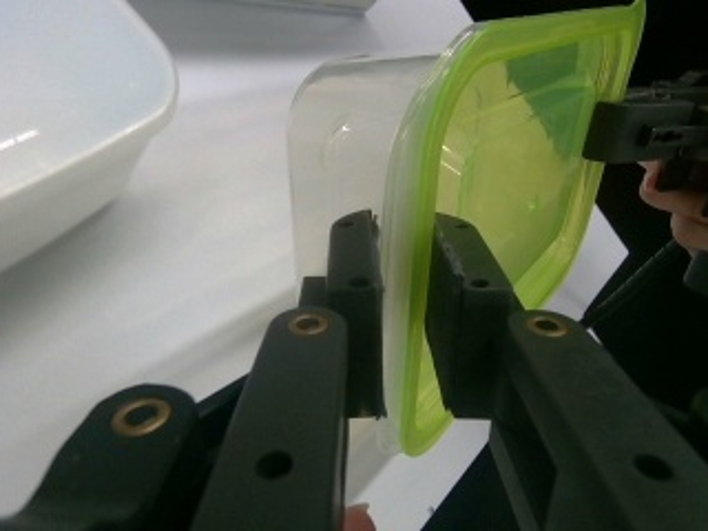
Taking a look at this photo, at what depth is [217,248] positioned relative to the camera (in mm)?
223

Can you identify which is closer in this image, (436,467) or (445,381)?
(445,381)

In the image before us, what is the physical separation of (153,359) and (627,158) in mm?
206

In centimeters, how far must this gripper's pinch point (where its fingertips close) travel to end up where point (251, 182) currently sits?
16.0

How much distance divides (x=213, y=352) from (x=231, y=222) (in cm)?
6.6

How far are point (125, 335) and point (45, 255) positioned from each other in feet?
0.13

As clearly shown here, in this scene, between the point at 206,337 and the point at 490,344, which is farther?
the point at 206,337

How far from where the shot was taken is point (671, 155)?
0.19 meters

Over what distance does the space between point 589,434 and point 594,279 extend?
434 mm

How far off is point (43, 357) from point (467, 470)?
0.20m

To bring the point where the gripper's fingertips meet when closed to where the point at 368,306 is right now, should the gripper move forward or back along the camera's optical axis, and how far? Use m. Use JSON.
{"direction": "back", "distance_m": 0.026}

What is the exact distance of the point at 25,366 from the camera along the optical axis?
161mm

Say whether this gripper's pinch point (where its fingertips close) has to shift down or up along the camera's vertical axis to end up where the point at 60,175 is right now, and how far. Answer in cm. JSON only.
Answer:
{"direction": "up", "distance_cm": 2.1}

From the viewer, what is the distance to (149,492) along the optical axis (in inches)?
1.91

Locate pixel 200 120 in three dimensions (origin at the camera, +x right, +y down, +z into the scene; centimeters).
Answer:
(-7.9, -7.4, 24.8)

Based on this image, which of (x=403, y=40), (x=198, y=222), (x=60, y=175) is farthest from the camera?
(x=403, y=40)

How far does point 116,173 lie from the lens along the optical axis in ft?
0.60

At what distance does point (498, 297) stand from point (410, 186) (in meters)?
0.03

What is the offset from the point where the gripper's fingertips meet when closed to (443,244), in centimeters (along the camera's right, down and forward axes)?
(1.0, 0.0, -1.0)

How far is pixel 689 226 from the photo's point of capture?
0.780 ft

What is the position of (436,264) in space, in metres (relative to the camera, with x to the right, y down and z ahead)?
(0.017, 0.000, 0.098)

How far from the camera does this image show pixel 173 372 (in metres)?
0.19

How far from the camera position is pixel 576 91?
18.2 cm

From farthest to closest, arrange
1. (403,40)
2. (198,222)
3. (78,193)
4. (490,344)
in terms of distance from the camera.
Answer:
(403,40)
(198,222)
(78,193)
(490,344)

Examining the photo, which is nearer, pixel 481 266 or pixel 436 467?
pixel 481 266

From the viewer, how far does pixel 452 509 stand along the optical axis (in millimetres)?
237

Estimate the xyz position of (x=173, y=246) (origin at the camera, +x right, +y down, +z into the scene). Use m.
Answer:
(-0.078, -0.008, 0.210)
